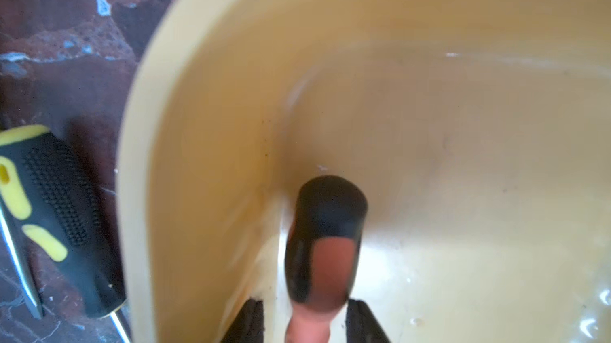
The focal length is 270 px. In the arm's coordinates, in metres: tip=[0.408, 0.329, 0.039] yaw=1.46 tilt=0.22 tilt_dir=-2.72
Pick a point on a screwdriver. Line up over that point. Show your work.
Screwdriver: at (323, 246)
Where the gripper would land: (304, 310)
Gap right in the picture: about 0.006 m
Gap up in the picture: about 0.027 m
Picture right, in the arm's axes = (cos(yaw), sin(yaw)) = (cos(1.46), sin(1.46)) = (0.111, 0.994)
Picture up, in the arm's axes = (-sin(yaw), cos(yaw)) = (-0.994, 0.111)
Move = gap right * picture right + gap up * picture up = 0.006 * (0.111, 0.994) + 0.027 * (-0.994, 0.111) = (-0.026, 0.009) m
New position = tip + move = (0.408, 0.329) + (-0.026, 0.009) = (0.382, 0.338) m
Length of the move = sqrt((-0.026)^2 + 0.009^2) = 0.028 m
Lined up before the move (within 0.02 m)? 0.028 >= 0.02, so no
